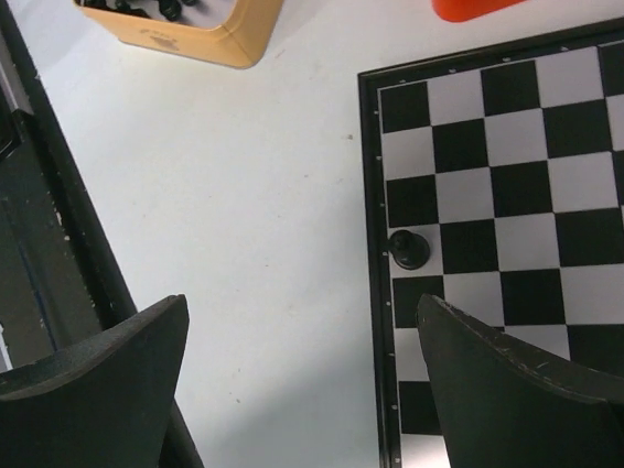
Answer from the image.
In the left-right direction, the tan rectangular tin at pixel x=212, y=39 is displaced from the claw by 7.3 centimeters left.
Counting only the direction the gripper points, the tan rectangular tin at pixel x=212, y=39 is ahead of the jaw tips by 27.1 centimeters.
